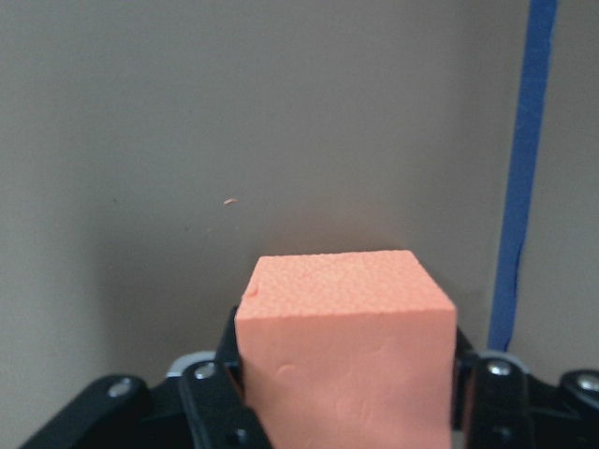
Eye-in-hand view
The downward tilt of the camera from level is 78°.
